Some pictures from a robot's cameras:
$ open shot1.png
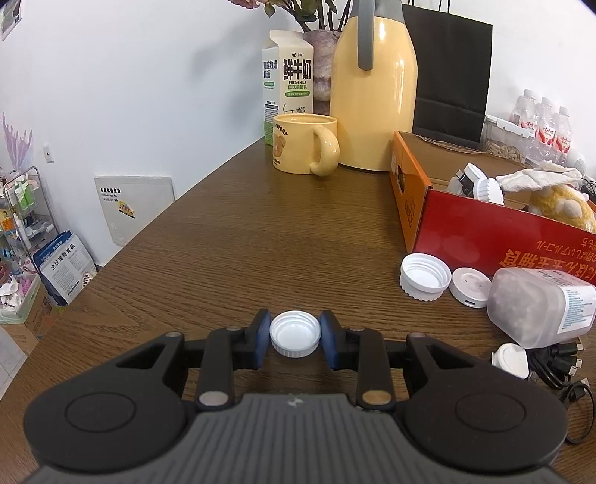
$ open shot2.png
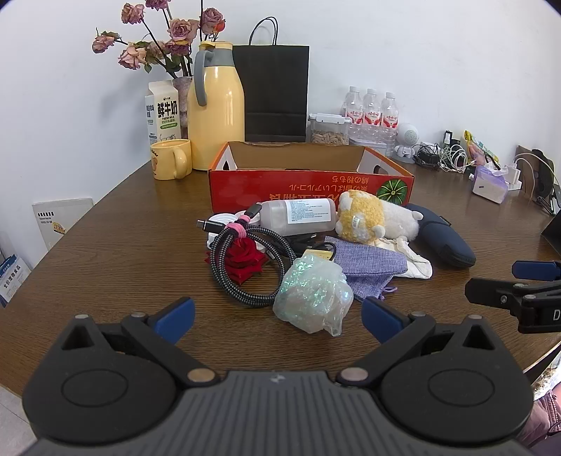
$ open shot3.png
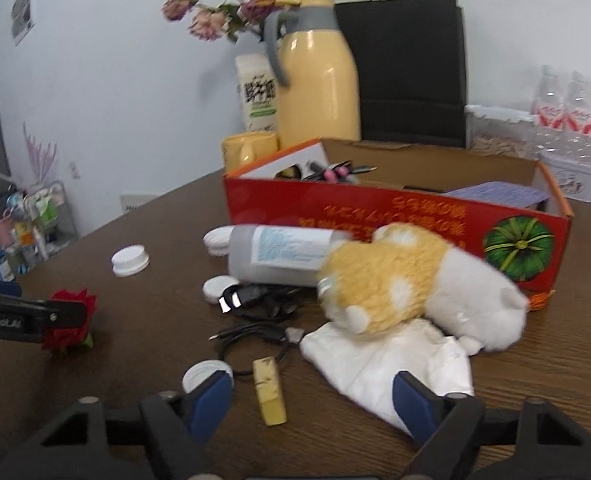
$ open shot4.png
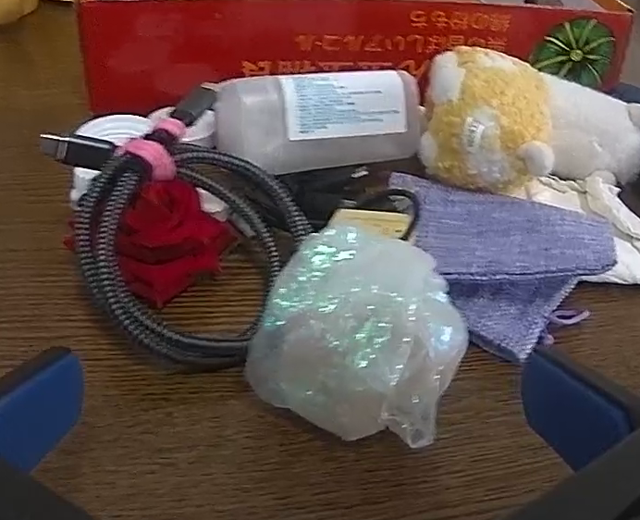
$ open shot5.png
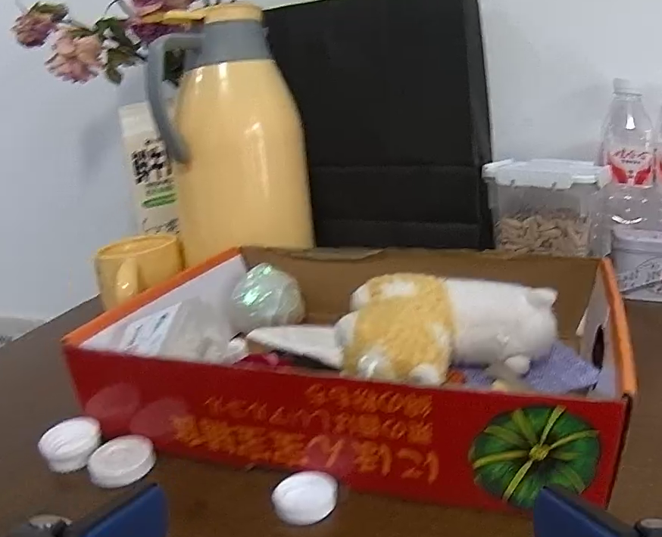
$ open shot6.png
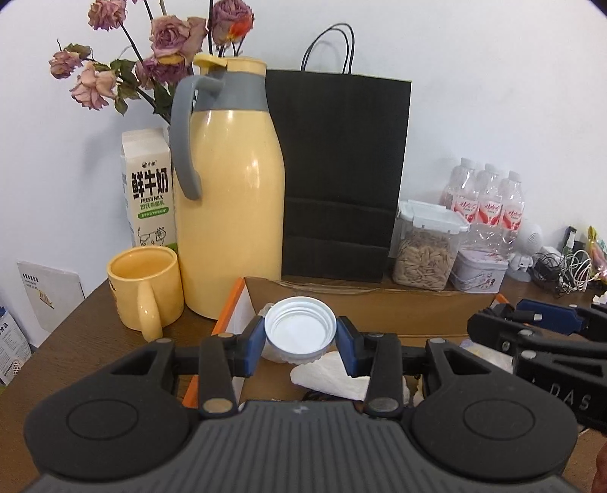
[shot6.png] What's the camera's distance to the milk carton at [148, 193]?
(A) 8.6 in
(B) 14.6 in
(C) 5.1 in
(B) 14.6 in
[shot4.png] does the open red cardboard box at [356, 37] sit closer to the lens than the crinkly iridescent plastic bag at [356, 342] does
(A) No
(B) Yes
(A) No
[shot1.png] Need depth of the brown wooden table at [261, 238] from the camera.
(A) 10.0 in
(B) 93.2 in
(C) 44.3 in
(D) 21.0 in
(A) 10.0 in
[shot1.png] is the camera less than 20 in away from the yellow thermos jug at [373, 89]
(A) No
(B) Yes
(B) Yes
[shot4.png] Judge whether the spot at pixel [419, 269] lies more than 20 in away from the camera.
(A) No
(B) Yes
(A) No
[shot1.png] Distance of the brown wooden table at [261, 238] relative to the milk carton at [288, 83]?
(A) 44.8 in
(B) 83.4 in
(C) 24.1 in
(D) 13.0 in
(D) 13.0 in
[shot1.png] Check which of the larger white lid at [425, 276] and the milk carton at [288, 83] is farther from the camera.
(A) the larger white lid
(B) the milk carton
(B) the milk carton
